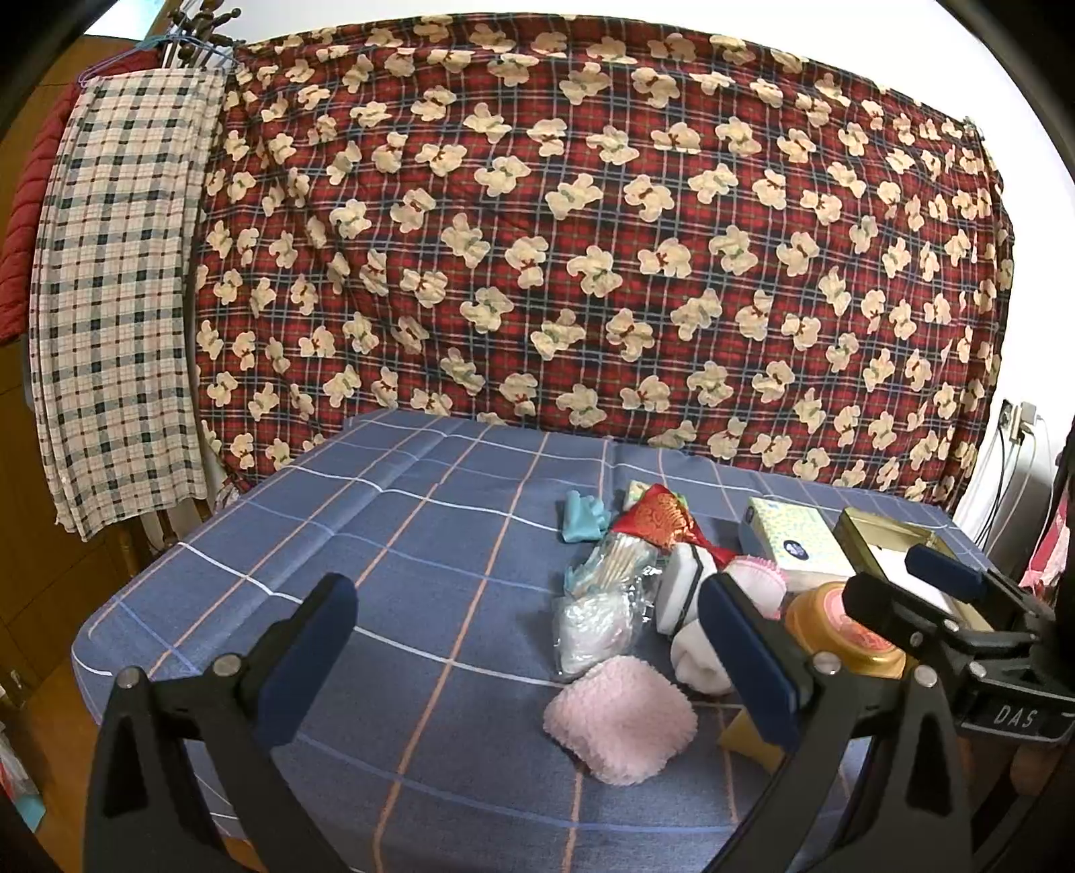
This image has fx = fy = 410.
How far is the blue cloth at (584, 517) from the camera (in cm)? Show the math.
Real span ~ 4.6 cm
Edge pixels: (563, 515), (610, 521)
Apparent span = sqrt((610 - 563)**2 + (521 - 515)**2) = 47 px
Distance from the camera = focal length * real span / apparent span = 410 * 4.6 / 47 = 40.1 cm
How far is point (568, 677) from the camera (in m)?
0.227
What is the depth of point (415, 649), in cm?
23.9
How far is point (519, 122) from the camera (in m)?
0.460
